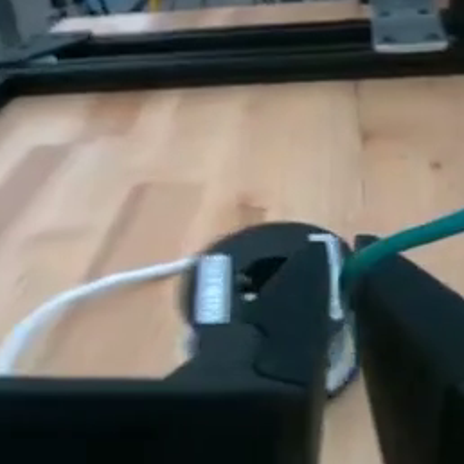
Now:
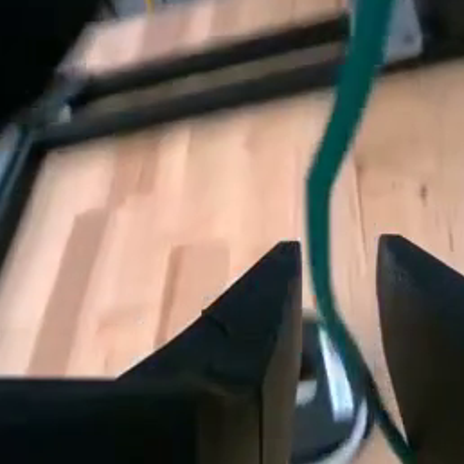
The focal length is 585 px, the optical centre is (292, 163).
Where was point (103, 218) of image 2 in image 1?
[63, 151]
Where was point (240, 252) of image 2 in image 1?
[216, 193]
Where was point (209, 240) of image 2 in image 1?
[182, 179]
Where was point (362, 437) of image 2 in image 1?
[345, 376]
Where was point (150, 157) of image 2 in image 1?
[132, 108]
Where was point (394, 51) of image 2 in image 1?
[420, 44]
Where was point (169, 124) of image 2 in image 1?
[161, 87]
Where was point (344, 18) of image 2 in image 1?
[366, 21]
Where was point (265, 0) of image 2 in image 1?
[282, 14]
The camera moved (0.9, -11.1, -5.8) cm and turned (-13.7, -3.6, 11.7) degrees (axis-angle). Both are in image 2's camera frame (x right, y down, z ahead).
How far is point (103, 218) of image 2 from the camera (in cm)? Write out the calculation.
Same point in image 1: (63, 151)
Lens distortion: small
Corrected for the turn = (63, 151) rotated by (13.7, 3.6, -11.7) degrees = (87, 54)
Parallax in y = 54 - 218 = -164 px
Pixels from centre = 54 - 163 = -109 px
Depth = (focal length * move down - pixels from centre * move ahead) / parallax = (585 * (-11.1) - (-109) * (-5.8)) / (-164) = (-6493.5 - 632.2) / (-164) = -7125.7 / (-164) = 43.4 cm
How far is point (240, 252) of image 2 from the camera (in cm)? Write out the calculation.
Same point in image 1: (216, 193)
Lens distortion: small
Corrected for the turn = (216, 193) rotated by (13.7, 3.6, -11.7) degrees = (246, 64)
Parallax in y = 64 - 252 = -188 px
Pixels from centre = 64 - 163 = -99 px
Depth = (focal length * move down - pixels from centre * move ahead) / parallax = (585 * (-11.1) - (-99) * (-5.8)) / (-188) = (-6493.5 - 574.2) / (-188) = -7067.7 / (-188) = 37.6 cm
